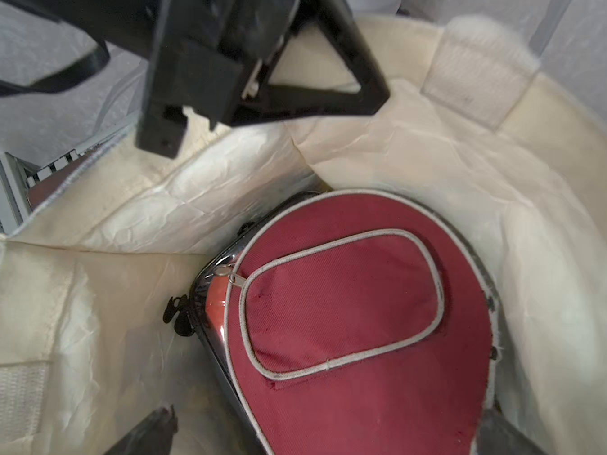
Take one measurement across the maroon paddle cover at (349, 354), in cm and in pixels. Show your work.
Actual size ≈ 18.8 cm
Edges: (227, 354), (489, 354)
Apparent size = 489 - 227 = 262 px
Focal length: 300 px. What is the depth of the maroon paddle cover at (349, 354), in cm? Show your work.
Distance = focal length * actual size / apparent size = 300 * 18.8 / 262 = 21.5 cm
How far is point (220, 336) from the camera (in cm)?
24.6
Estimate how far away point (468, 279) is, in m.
0.216
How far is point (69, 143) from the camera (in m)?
0.549
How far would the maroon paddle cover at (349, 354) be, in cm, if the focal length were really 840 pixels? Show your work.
Distance = focal length * actual size / apparent size = 840 * 18.8 / 262 = 60.3 cm
